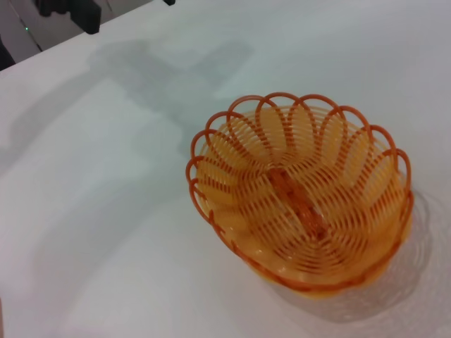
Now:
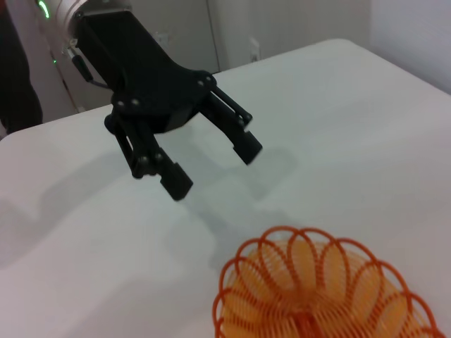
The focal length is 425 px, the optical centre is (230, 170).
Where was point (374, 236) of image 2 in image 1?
[344, 105]
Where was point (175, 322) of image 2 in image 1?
[161, 206]
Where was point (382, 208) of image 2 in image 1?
[351, 80]
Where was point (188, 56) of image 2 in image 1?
out of view
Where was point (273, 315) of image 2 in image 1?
[248, 177]
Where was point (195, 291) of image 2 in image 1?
[177, 179]
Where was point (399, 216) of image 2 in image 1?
[368, 84]
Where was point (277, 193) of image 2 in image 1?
[249, 87]
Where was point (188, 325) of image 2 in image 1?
[173, 206]
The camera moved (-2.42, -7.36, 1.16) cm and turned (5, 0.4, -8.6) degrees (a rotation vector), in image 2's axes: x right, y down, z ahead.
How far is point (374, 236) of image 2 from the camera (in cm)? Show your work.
Same point in image 1: (344, 105)
Lens distortion: small
With the camera's turn undone = (344, 105) rotated by (-5, -0.4, 8.6) degrees = (346, 160)
Parallax in y = 160 − 236 = -76 px
Pixels from centre = 160 − 170 = -10 px
Depth = (focal length × move down − pixels from centre × move ahead) / parallax = (425 × (-7.36) − (-10) × 1.16) / (-76) = (-3128 − (-11.6)) / (-76) = -3116.4 / (-76) = 41.0 cm
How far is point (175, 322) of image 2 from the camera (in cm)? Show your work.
Same point in image 1: (161, 206)
Lens distortion: small
With the camera's turn undone = (161, 206) rotated by (-5, -0.4, 8.6) degrees = (150, 233)
Parallax in y = 233 − 322 = -89 px
Pixels from centre = 233 − 170 = 63 px
Depth = (focal length × move down − pixels from centre × move ahead) / parallax = (425 × (-7.36) − 63 × 1.16) / (-89) = (-3128 − 73.08) / (-89) = -3201.08 / (-89) = 36.0 cm
